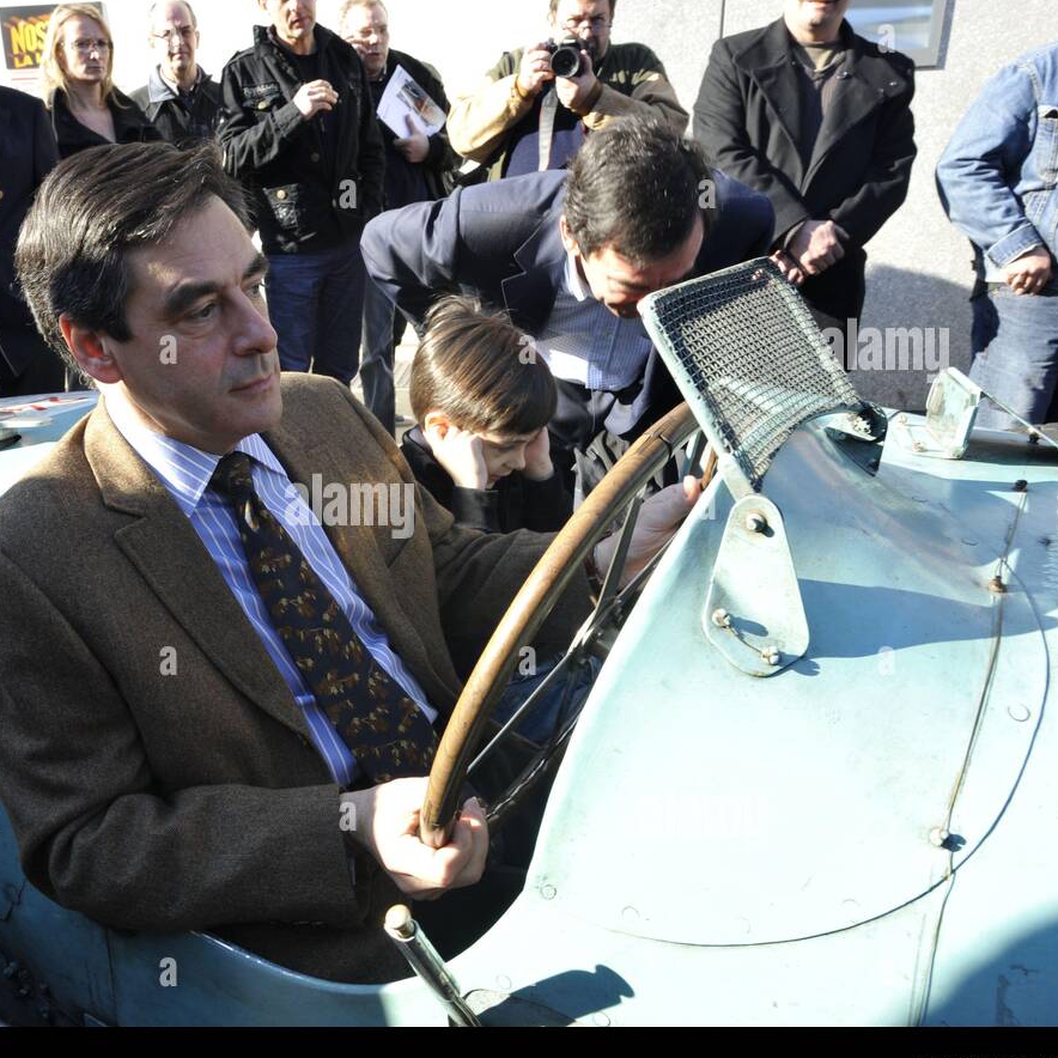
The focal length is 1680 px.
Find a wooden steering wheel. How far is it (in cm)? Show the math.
Location: (537, 608)
Opposite edges: (426, 841), (681, 402)
Apparent span = √((681 - 426)² + (841 - 402)²) = 508 px
Actual span ≈ 45.3 cm
Distance = focal length × actual span / apparent span = 1680 × 45.3 / 508 = 149.8 cm
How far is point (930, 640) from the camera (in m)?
1.512
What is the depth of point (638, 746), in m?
1.473
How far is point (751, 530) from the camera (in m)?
1.490
